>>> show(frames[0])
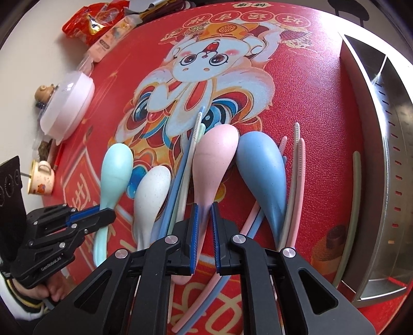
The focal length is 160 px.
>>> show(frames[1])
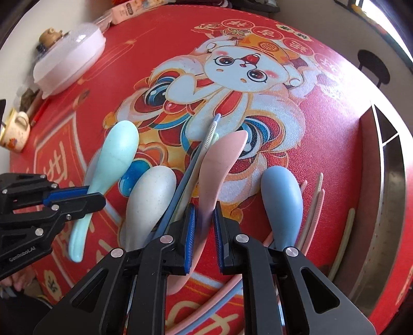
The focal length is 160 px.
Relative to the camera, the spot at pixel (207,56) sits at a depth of 19 cm.
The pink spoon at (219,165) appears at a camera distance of 11 cm.
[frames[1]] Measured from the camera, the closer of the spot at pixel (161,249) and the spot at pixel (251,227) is the spot at pixel (161,249).
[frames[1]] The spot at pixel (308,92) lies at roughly 16 cm from the camera.
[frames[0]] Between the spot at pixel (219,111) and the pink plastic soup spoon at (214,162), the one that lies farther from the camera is the spot at pixel (219,111).
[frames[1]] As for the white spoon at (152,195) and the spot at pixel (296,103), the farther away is the spot at pixel (296,103).
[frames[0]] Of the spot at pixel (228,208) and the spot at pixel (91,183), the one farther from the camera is the spot at pixel (91,183).
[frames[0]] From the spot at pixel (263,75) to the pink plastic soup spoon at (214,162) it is 12 cm.
